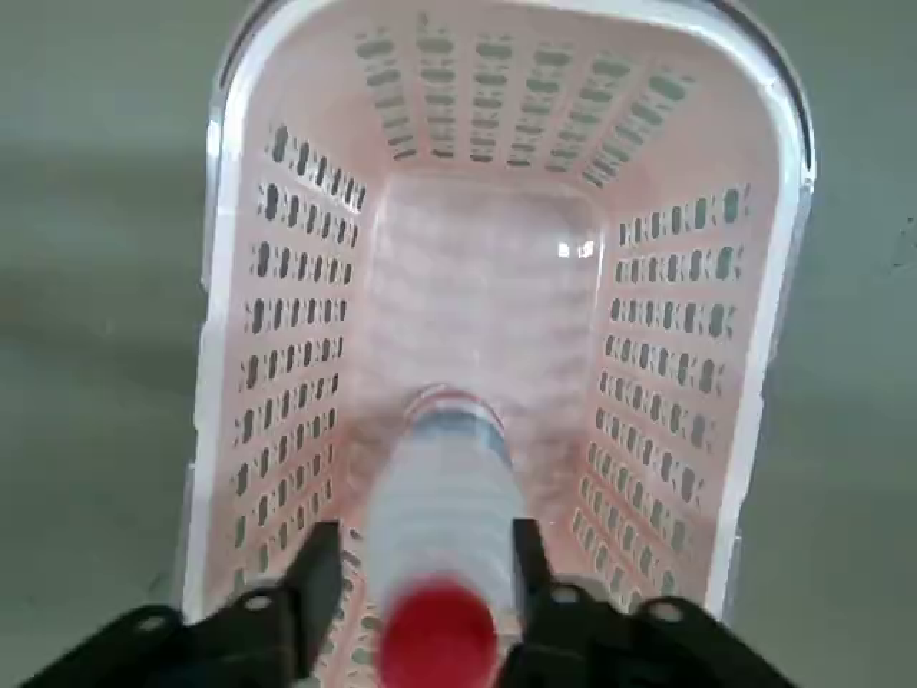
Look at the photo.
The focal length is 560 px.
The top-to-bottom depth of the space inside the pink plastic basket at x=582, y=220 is 18.2 cm.
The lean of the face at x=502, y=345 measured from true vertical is 89 deg.
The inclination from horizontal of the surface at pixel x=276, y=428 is 88 deg.
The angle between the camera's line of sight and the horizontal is 85 deg.
